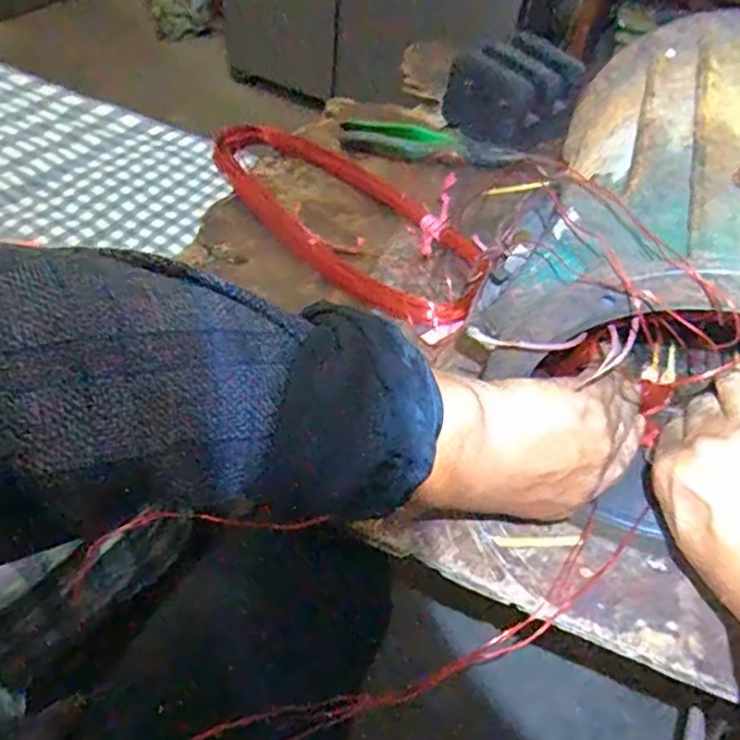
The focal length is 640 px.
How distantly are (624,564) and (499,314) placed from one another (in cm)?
18.8

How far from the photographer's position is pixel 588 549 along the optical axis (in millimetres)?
418

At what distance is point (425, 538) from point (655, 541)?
14.5 centimetres

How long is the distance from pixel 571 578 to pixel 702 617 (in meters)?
0.080

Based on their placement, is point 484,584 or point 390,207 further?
point 390,207

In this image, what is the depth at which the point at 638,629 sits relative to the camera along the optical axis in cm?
38.6

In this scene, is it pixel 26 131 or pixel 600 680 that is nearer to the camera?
pixel 600 680

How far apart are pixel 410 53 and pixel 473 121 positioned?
209 millimetres

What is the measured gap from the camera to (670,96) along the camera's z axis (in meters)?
0.434

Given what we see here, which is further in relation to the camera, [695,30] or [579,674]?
[579,674]

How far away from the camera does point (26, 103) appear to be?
112.6 centimetres

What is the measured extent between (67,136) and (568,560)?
1.020 meters

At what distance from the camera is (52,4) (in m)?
2.248

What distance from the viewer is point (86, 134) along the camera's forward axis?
1.053 m

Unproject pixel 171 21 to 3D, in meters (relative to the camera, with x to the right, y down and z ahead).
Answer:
(-0.673, -1.182, 2.188)

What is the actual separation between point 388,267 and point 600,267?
30.6 centimetres

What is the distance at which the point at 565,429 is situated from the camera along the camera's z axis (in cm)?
34.2

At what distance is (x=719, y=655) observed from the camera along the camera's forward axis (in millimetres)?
380

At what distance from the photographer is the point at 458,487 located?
1.026 feet

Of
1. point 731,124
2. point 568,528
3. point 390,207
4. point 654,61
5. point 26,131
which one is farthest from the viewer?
point 26,131

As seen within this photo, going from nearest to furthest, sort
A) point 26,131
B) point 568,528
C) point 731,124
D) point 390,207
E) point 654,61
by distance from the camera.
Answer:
point 731,124, point 568,528, point 654,61, point 390,207, point 26,131

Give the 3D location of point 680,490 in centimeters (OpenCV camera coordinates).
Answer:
(16.5, 6.4, 34.3)

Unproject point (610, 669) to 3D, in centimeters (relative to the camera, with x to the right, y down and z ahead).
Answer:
(35.6, 44.4, 95.6)
